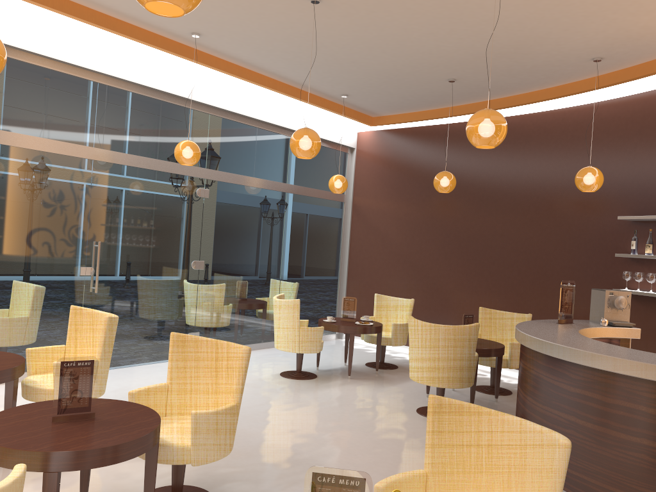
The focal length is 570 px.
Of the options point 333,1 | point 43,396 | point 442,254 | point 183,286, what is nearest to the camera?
point 43,396

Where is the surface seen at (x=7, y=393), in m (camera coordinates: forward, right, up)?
(4.03, -2.28, -1.05)

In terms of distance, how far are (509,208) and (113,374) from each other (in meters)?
5.85

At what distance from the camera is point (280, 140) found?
8.98 m

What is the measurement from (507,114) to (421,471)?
23.5 ft

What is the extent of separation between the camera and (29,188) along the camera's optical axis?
6080mm

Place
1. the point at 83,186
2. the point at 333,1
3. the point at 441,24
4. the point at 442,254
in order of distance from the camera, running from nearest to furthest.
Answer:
the point at 333,1
the point at 441,24
the point at 83,186
the point at 442,254

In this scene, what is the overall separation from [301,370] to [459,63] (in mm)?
4289

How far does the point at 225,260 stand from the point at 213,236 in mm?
432

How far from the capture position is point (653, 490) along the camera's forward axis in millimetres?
3499

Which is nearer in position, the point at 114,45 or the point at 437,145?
the point at 114,45

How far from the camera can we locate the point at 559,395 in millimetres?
4087

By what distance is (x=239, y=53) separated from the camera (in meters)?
7.07

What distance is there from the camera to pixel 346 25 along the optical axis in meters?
5.93

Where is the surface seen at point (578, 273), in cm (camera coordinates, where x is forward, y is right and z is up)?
(749, 330, -36)

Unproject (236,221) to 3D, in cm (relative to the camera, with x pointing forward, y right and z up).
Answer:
(837, -134, 35)

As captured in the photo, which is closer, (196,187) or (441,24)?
(441,24)

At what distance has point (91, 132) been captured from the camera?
658cm

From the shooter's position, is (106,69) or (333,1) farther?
(106,69)

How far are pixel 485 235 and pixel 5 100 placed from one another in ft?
21.4

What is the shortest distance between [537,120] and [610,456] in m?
5.56

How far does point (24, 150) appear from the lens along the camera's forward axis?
602 cm

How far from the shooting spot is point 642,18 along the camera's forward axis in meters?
5.30
